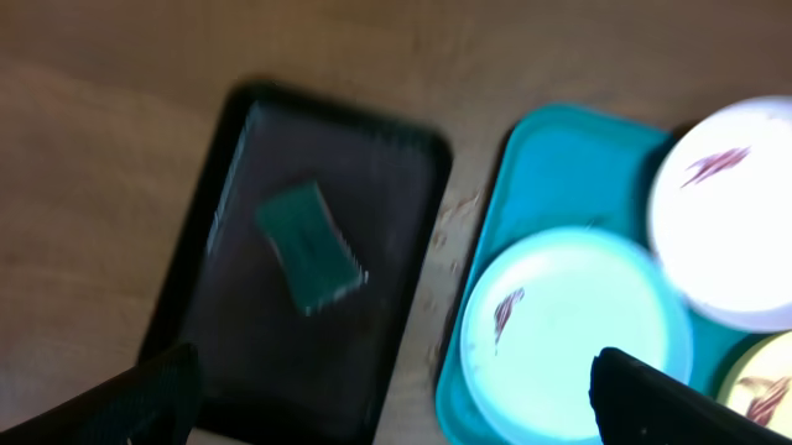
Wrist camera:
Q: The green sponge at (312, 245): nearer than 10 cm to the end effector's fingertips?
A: no
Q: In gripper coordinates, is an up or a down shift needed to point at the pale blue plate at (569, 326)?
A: down
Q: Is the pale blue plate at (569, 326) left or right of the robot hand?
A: right
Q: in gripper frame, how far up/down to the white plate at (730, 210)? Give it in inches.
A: down: 2.7 in
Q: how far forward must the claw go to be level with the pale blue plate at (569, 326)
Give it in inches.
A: about 7.7 in
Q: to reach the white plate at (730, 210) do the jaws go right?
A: yes
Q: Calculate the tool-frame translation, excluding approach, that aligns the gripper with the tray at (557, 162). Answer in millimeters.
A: right: 140 mm, down: 34 mm
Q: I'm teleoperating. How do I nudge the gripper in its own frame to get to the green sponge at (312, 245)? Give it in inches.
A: left: 2.8 in, down: 3.7 in, forward: 8.9 in
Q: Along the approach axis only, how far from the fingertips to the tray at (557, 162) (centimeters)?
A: about 26.7 cm
